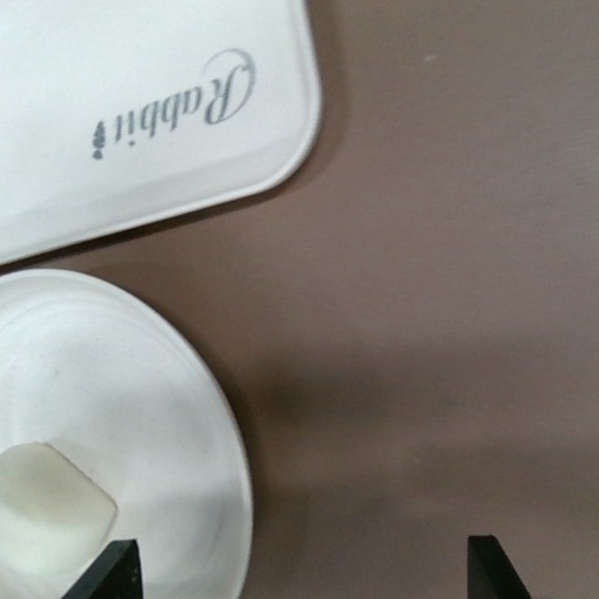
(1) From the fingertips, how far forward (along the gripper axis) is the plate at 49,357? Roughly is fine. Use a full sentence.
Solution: Only counting the approach direction, the plate at 49,357 is forward of the fingertip plane by 12 centimetres.
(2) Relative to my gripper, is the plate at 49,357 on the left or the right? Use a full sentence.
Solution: The plate at 49,357 lies to the gripper's left.
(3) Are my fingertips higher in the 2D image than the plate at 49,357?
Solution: No.
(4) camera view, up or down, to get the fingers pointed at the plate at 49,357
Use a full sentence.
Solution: Aiming the end effector at the plate at 49,357 requires, in the camera image, a move up.
